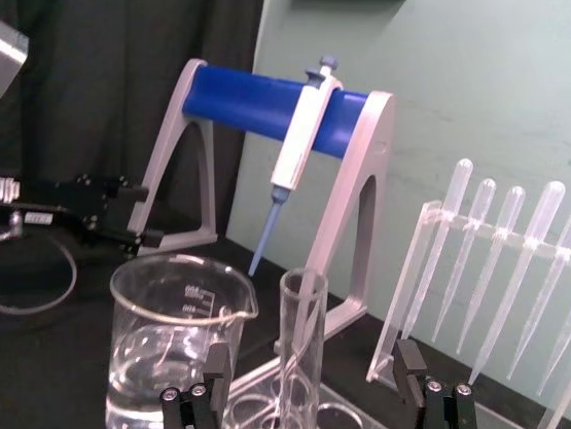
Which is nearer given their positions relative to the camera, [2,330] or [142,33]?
[2,330]

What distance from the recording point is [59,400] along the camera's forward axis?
31.0 cm

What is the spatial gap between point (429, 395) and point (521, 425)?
1.122 ft

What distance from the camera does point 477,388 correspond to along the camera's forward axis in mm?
427

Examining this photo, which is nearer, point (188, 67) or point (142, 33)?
point (188, 67)

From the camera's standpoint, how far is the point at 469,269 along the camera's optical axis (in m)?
0.755

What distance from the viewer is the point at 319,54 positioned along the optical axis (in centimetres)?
89.8

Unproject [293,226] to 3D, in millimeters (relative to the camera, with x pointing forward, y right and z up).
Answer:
(1008, 21, -31)

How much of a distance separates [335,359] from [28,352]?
0.300 m

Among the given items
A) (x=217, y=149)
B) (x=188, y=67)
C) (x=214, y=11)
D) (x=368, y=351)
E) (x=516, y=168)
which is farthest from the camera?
(x=217, y=149)

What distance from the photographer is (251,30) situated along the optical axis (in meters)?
0.938

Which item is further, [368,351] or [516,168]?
[516,168]

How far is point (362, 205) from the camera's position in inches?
18.04

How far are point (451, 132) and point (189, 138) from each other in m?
0.576

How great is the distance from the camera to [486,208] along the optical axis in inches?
13.62

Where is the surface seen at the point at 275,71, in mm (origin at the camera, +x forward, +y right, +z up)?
(976, -24, 342)

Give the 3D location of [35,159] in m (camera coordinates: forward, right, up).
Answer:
(0.780, -0.486, 0.106)

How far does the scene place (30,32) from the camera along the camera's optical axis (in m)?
0.693

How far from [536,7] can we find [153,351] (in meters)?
0.748

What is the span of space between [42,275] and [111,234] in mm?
155

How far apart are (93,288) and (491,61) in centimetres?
70.8

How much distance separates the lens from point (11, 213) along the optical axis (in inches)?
13.79

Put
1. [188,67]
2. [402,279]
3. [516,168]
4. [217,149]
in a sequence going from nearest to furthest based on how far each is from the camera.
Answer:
[402,279] → [188,67] → [516,168] → [217,149]
